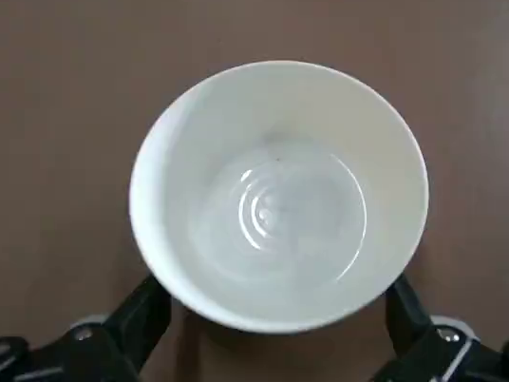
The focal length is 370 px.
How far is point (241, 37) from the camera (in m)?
0.246
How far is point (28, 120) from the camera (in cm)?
21.3
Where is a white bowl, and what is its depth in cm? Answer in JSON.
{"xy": [278, 197], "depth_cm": 18.5}
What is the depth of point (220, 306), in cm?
13.7
